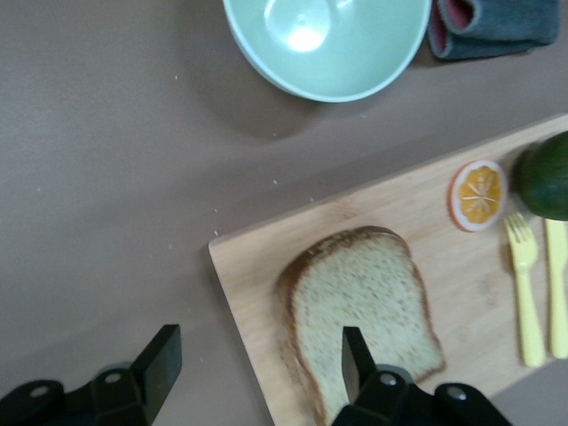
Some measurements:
Q1. Of pixel (169, 359) and pixel (524, 172), which lies nearer to the camera?
A1. pixel (169, 359)

Q2. Of pixel (9, 130) and pixel (384, 278), which lies nearer to the camera?
A2. pixel (9, 130)

Q3. Give the depth of the wooden cutting board @ (267, 258) relative to the camera.
A3. 24.3 cm

